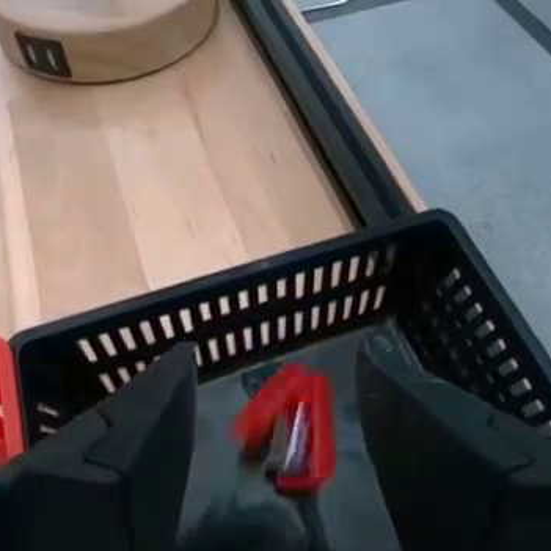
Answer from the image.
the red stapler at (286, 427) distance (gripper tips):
90 mm
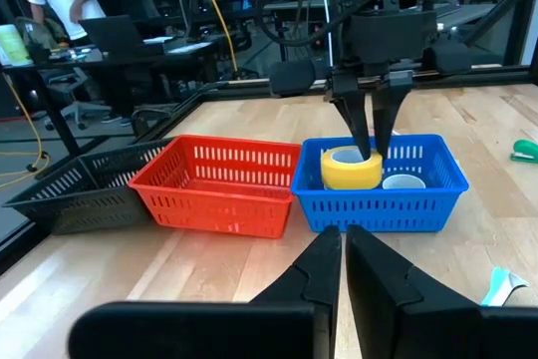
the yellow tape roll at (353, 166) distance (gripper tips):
221 mm
